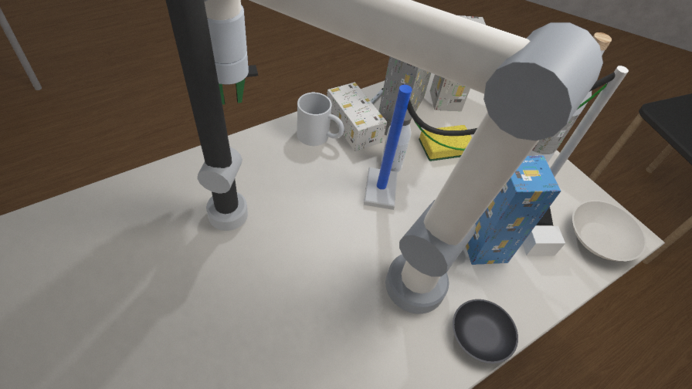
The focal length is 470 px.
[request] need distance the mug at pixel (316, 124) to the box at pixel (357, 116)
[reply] Estimated: 9.0 centimeters.
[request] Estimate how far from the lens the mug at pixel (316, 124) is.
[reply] The mug at pixel (316, 124) sits about 95.7 centimeters away.
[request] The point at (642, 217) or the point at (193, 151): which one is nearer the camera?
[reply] I'd say the point at (193, 151).
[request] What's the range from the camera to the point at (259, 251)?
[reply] It's 83.5 centimeters away.
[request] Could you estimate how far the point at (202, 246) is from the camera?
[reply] Approximately 82.9 centimeters.
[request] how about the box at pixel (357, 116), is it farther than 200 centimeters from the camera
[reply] No.
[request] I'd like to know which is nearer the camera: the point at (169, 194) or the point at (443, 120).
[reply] The point at (169, 194) sits closer.
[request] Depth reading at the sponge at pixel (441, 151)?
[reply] I'd say 99.3 centimeters.
